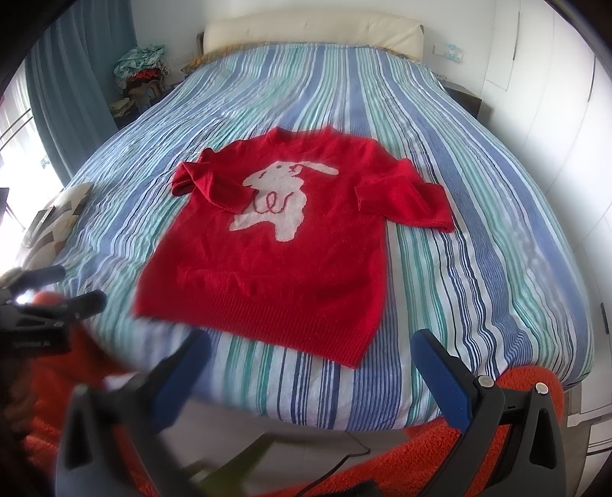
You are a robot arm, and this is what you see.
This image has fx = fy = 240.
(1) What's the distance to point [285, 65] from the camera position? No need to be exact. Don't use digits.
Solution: One hundred seven centimetres
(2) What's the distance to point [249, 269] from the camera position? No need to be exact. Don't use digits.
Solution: Thirty-one centimetres
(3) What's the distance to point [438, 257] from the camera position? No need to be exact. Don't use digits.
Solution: Thirty-two centimetres
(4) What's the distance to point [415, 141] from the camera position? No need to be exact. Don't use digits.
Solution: Fifty-one centimetres
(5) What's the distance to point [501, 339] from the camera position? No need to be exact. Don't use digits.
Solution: Twenty-two centimetres
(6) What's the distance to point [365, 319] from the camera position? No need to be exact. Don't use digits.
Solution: Twenty-seven centimetres
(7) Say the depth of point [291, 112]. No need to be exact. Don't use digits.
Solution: Sixty-five centimetres
